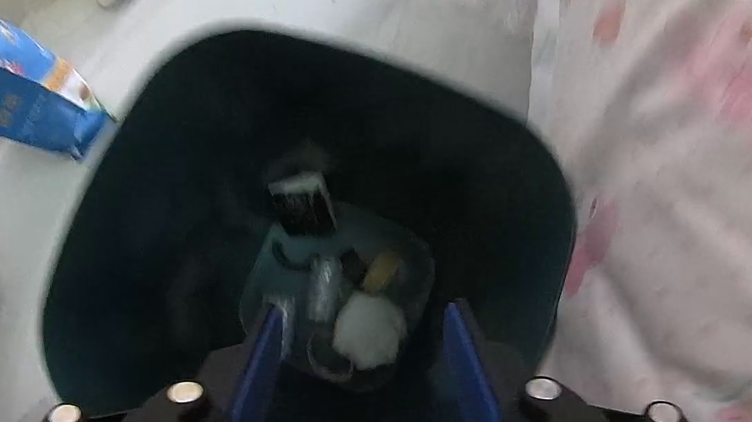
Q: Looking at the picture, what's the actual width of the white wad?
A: 6.6 centimetres
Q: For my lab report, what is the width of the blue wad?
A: I can't see the blue wad here.
